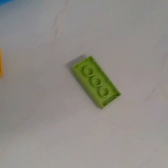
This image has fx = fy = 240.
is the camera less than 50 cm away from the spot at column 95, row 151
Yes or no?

Yes.

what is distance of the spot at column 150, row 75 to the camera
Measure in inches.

About 13.5 in.

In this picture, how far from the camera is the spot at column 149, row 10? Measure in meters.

About 0.390 m.

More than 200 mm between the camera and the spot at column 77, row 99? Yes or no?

Yes.

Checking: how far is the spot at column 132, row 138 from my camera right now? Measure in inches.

About 11.7 in.

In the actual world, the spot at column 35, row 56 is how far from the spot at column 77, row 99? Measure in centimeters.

About 7.5 cm.

